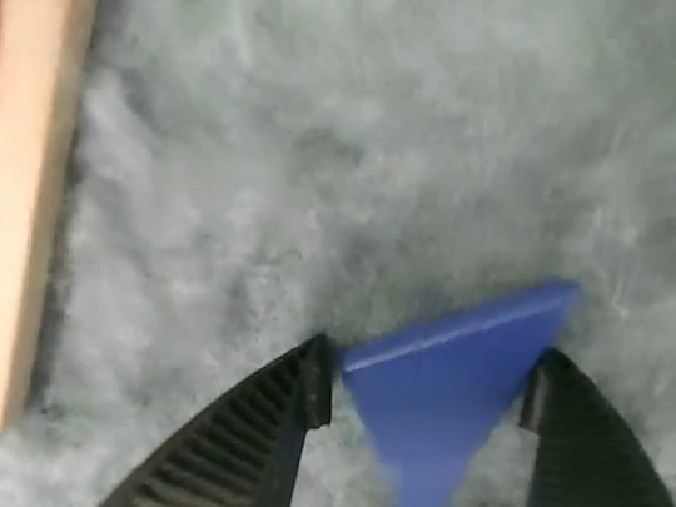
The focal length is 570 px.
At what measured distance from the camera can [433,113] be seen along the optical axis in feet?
0.329

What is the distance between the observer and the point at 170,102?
0.333ft

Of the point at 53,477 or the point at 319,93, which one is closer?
the point at 319,93

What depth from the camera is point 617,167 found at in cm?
10.1

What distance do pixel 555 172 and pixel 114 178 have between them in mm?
81

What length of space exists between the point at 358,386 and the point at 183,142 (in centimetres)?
5.7

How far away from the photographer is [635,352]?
0.113m

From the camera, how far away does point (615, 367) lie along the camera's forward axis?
0.114 m

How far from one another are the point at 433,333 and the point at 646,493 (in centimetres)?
4.4

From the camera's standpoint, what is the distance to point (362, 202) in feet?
0.348

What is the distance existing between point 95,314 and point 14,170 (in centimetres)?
3.2

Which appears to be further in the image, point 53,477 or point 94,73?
point 53,477

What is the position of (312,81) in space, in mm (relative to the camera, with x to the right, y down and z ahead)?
(-4, -30, 99)

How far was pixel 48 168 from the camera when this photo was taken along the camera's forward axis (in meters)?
0.100

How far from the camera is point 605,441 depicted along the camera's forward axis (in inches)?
3.62

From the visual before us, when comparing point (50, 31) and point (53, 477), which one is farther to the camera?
point (53, 477)

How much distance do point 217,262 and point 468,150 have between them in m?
0.052

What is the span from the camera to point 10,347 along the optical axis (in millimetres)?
109

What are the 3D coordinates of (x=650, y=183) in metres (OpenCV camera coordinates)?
(0.057, -0.013, 0.102)

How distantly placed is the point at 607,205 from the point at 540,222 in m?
0.012

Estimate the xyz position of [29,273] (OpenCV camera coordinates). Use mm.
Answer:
(-56, 4, 106)
